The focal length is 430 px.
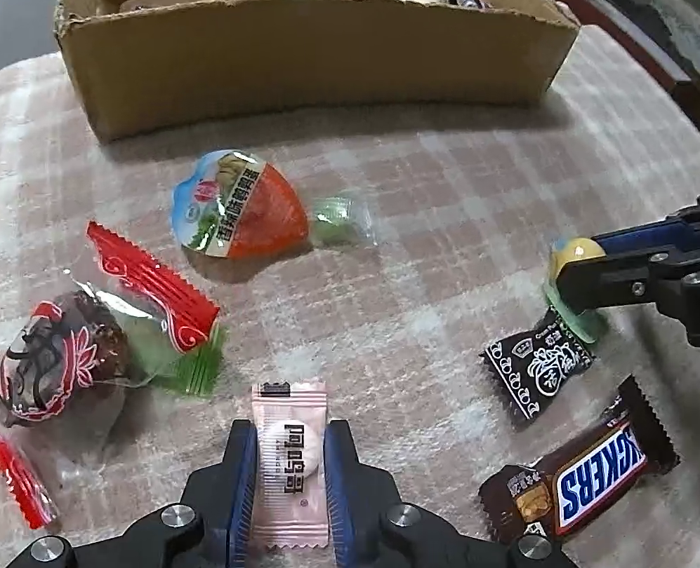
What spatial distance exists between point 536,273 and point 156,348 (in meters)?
0.15

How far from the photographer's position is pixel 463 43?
176 millimetres

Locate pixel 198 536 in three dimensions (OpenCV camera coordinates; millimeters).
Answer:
(-28, 48, 68)

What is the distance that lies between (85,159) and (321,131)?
107 mm

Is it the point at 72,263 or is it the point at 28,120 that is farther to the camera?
the point at 28,120

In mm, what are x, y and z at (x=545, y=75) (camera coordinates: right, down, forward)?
(117, -122, 213)

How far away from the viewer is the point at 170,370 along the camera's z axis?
0.405ft

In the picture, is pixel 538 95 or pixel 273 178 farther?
pixel 538 95

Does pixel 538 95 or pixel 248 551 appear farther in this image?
pixel 538 95

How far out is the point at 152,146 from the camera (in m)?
0.17

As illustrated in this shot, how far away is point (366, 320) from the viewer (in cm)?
14.7

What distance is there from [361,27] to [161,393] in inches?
6.18

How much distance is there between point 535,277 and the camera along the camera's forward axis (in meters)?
0.17

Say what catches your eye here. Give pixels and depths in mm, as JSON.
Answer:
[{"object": "pink candy", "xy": [290, 467], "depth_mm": 115}, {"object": "cardboard box", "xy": [313, 60], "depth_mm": 165}]

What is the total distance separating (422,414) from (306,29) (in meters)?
0.15

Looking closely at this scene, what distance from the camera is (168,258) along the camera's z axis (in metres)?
0.14

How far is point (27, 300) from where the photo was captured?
4.93 inches

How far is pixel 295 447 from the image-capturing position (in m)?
0.12
